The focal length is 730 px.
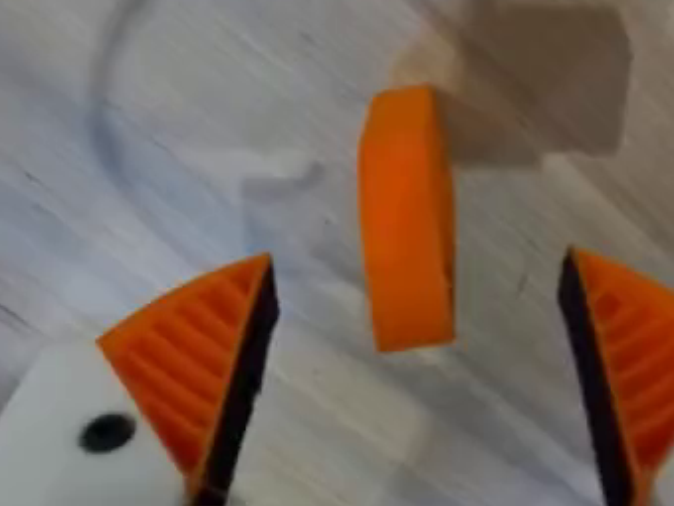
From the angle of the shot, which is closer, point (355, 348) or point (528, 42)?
point (528, 42)

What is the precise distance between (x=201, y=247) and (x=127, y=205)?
0.099ft

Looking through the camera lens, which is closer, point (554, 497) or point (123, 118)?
point (123, 118)

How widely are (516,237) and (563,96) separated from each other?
2.11 inches

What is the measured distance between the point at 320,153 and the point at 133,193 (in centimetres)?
7.1

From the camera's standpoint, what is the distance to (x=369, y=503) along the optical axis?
0.33m

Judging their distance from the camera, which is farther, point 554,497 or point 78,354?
point 554,497

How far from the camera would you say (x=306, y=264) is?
0.28m

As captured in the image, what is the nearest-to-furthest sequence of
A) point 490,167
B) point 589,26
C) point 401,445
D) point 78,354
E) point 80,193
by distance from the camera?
point 78,354 → point 589,26 → point 490,167 → point 80,193 → point 401,445

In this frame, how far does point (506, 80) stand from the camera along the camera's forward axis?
232 mm

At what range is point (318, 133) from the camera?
25.0 centimetres

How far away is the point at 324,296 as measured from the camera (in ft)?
0.92

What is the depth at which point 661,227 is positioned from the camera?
0.25 meters

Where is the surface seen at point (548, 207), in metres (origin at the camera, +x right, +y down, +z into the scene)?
(0.075, -0.016, 0.251)

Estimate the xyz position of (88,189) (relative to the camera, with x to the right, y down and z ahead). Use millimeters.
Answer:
(-90, -23, 273)

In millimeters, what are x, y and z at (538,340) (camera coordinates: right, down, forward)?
(79, 34, 278)

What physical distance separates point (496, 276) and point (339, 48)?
0.329 ft

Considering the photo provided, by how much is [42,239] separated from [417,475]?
7.23 inches

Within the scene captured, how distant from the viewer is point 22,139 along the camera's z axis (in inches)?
10.49

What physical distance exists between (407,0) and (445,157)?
5.0 centimetres

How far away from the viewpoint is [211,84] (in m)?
0.25

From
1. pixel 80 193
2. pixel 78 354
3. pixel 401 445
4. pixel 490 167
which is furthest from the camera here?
pixel 401 445

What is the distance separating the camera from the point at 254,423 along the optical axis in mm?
319
